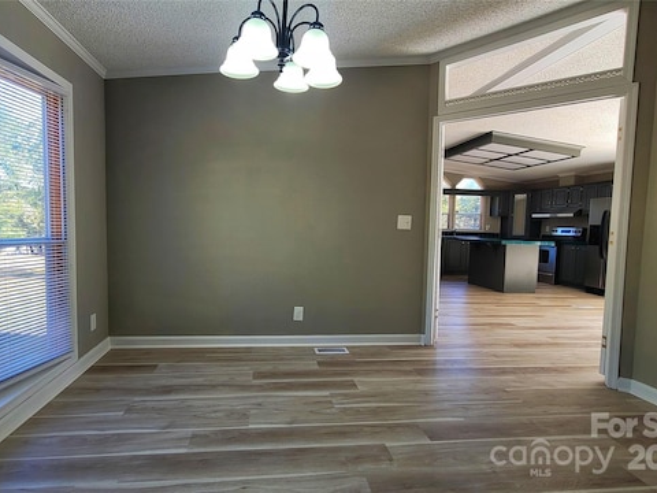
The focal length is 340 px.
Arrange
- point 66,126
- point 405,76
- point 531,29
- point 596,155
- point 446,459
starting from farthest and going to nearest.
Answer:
1. point 596,155
2. point 405,76
3. point 531,29
4. point 66,126
5. point 446,459

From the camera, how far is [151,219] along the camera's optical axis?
2.86 meters

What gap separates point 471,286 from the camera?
21.8 ft

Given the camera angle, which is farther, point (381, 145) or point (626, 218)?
point (381, 145)

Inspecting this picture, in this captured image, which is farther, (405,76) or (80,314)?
(405,76)

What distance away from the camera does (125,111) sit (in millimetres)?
2763

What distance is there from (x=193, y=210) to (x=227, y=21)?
146 centimetres

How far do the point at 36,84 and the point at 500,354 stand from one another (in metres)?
3.97

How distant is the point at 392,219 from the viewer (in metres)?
3.16

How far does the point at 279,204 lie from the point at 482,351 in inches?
87.1

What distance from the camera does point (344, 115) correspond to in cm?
302

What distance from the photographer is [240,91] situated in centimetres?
289

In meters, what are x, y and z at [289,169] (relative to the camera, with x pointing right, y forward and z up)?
(-0.36, 2.99, 0.68)

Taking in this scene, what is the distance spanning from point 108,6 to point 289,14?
1117 mm

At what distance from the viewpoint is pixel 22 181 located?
1853mm

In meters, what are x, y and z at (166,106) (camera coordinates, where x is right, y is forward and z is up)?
(-1.40, 2.81, 1.20)

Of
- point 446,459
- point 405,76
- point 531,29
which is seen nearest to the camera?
point 446,459

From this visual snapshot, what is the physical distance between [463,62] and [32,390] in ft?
12.5

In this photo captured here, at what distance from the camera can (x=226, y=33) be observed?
7.76ft

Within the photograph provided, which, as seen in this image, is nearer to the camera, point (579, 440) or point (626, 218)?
point (579, 440)

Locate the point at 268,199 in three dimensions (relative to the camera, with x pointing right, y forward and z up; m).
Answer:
(-0.54, 2.99, 0.42)

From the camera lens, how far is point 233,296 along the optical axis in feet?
9.92

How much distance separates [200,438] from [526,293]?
5.83 meters
